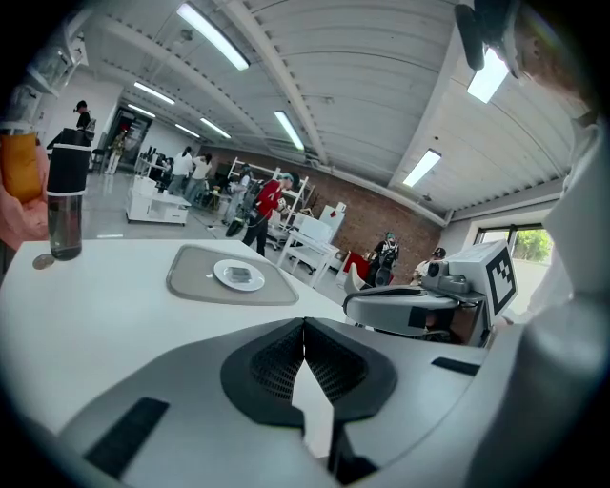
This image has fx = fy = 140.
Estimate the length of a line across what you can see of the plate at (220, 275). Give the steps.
Actual span ≈ 15.5 cm
Edges: (213, 267), (263, 284)
Span in pixels = sqrt((263 - 213)^2 + (284 - 267)^2) = 53 px
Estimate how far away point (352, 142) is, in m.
2.604
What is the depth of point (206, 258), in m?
0.404
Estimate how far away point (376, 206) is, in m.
3.618
